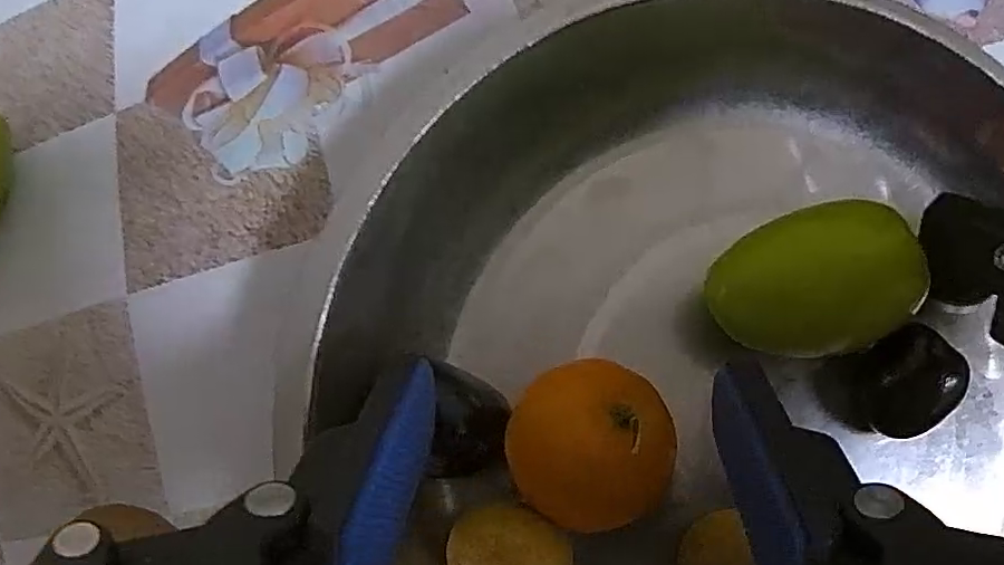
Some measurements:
In this image, the depth of the green fruit near (830, 276) is roughly 14.4 centimeters.
Along the camera's viewing axis, the dark fruit near (471, 412) is 13.8 centimeters out.
A gripper closing on the orange fruit near (588, 437) needs an opening of about 3.5 centimeters.
